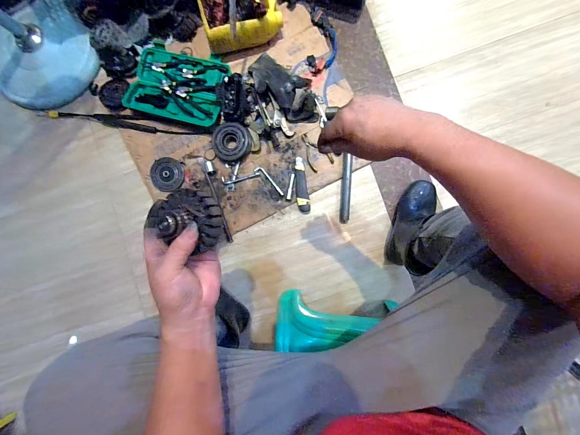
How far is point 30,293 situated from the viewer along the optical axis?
0.92m

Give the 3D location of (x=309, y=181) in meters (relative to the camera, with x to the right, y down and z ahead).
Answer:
(0.058, -0.108, 0.766)

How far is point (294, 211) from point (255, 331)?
1.236 ft

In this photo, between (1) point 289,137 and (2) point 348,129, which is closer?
(2) point 348,129

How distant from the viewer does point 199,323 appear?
0.956ft

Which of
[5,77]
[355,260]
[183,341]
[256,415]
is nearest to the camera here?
[183,341]

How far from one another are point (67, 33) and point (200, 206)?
40.39 inches

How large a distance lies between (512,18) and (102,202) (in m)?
1.50

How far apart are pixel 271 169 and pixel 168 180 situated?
1.078 feet

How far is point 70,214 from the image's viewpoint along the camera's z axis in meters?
0.90

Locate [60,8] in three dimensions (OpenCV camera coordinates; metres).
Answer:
(-0.785, -0.715, 0.869)

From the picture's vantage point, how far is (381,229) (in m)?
0.76

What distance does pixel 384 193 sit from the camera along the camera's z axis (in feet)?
2.58

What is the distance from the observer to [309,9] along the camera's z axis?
0.79 meters

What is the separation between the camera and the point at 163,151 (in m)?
0.81

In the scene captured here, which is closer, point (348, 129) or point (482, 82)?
point (348, 129)

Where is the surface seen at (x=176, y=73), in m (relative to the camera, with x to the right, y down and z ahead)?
(-0.358, -0.457, 0.806)

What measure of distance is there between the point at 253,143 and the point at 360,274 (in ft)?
1.69

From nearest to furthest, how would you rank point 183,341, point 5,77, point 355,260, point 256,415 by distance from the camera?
point 183,341 → point 256,415 → point 355,260 → point 5,77

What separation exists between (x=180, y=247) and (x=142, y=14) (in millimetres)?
921

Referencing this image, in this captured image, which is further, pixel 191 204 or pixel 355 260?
pixel 355 260

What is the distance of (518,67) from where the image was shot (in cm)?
75.0

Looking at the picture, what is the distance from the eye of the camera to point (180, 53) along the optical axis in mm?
821
